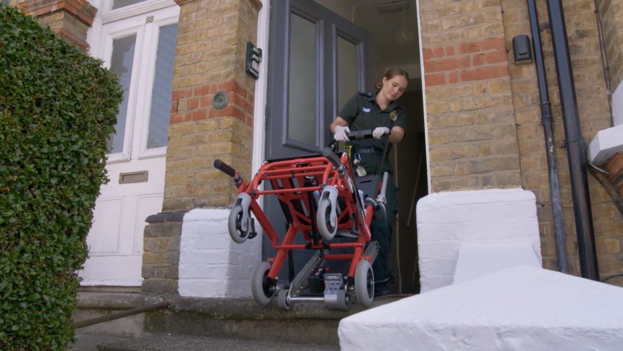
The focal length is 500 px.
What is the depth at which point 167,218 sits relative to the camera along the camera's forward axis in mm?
3949

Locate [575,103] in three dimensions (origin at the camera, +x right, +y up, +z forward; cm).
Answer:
(174, 47, 329)

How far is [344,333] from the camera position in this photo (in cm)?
160

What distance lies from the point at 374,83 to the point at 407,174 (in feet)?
4.75

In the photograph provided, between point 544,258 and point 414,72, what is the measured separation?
16.6 feet

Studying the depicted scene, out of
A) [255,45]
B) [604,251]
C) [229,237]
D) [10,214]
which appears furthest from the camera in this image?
[255,45]

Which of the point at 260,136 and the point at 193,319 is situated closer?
the point at 193,319

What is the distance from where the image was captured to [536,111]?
134 inches

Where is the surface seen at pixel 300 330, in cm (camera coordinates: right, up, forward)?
(-7, -95, 308)

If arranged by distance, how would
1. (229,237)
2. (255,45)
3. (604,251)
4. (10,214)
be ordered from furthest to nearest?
1. (255,45)
2. (229,237)
3. (604,251)
4. (10,214)

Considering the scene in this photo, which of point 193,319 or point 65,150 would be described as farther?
point 193,319

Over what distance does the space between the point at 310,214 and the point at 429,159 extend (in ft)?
3.24

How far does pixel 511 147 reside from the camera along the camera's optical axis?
3.29m

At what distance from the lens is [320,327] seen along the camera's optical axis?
3.04 m

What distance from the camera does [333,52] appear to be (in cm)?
502

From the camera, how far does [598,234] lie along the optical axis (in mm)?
3139

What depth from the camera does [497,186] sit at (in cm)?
327

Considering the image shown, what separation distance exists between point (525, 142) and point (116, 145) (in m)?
3.72

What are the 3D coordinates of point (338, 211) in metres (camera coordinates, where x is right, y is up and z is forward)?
(0.17, -0.22, 3.12)

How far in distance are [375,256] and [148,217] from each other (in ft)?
6.20

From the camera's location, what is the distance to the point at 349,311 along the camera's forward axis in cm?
297

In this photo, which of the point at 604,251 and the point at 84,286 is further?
the point at 84,286

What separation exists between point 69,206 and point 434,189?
7.35 feet
